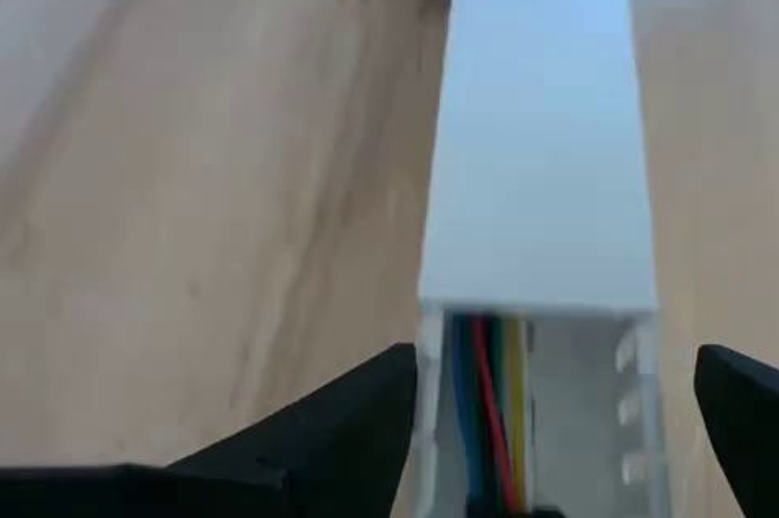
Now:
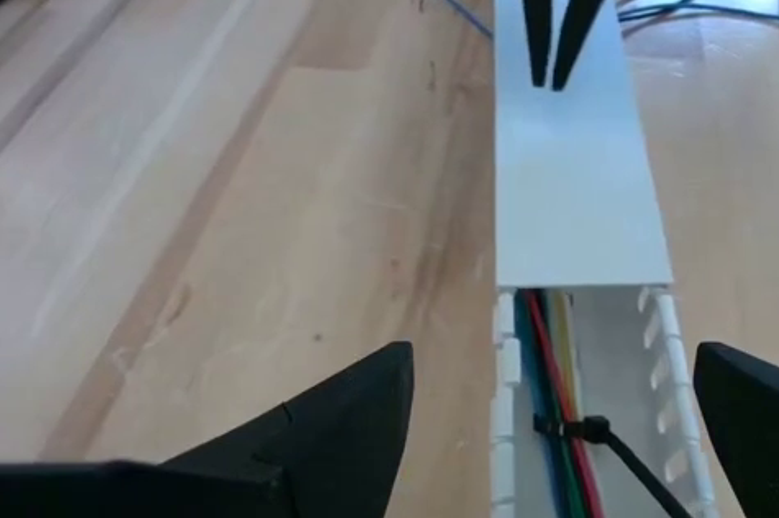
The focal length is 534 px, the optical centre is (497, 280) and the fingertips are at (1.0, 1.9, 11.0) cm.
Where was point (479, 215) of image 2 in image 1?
[397, 139]
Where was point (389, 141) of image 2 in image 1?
[289, 45]
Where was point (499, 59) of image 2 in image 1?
out of view
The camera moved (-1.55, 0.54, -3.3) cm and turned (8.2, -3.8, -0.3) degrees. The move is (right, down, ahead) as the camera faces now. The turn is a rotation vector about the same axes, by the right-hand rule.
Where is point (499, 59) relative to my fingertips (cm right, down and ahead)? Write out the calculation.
In image 1: out of view, so can't triangulate
Depth by eye ≈ 19.6 cm
Right of the camera = (x − centre x) × depth / focal length = (499 − 497) × 19.6 / 534 = 0.1 cm
Down from the camera = (y − centre y) × depth / focal length = (59 − 280) × 19.6 / 534 = -8.1 cm
Offset = (right, down, depth) − fingertips = (0.1, -8.1, 19.6) − (1.0, 1.9, 11.0) = (-0.9, -10.0, 8.6) cm
Is that point where the fingertips would close? no
